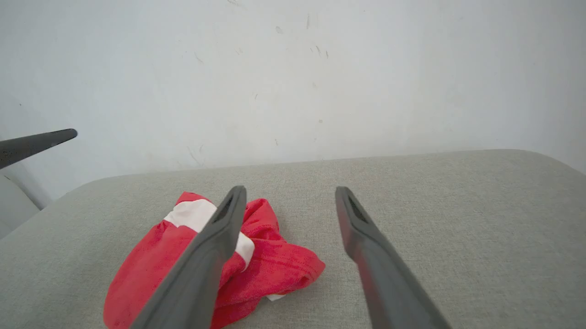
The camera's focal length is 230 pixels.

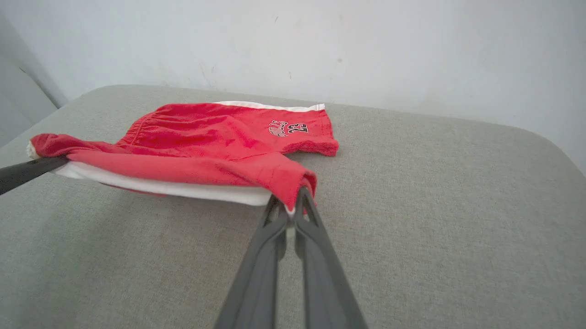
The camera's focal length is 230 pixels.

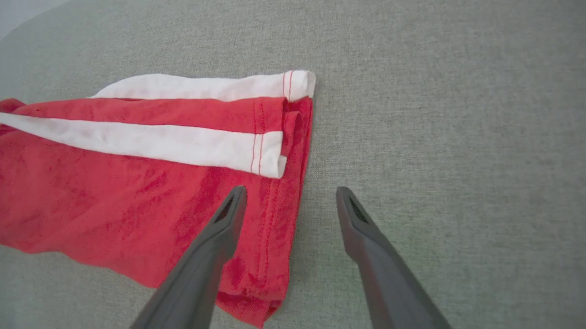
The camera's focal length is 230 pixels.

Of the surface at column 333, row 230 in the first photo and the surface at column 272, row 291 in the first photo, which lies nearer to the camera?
the surface at column 272, row 291 in the first photo
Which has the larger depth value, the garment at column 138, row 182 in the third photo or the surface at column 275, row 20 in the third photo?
the surface at column 275, row 20 in the third photo
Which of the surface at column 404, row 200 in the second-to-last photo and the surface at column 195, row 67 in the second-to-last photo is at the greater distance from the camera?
the surface at column 195, row 67 in the second-to-last photo
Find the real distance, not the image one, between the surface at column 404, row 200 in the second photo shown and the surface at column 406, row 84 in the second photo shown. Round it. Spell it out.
thirty-eight centimetres
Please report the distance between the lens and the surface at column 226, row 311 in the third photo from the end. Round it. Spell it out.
twenty centimetres
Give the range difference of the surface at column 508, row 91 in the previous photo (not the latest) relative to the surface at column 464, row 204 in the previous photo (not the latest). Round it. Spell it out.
twenty-one centimetres
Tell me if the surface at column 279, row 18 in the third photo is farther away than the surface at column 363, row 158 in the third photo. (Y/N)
Y
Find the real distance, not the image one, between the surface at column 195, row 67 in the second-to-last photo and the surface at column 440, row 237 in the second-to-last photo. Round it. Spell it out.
seventy-one centimetres
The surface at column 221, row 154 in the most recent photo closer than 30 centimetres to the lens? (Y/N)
Y
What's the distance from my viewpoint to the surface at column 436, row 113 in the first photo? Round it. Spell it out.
fifty-three centimetres
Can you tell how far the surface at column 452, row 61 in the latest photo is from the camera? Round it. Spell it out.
fourteen centimetres
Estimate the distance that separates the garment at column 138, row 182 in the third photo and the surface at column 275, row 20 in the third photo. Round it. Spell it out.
seventeen centimetres
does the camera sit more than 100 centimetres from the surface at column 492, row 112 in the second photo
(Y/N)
N
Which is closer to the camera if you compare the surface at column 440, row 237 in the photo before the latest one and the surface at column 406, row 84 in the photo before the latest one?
the surface at column 440, row 237 in the photo before the latest one
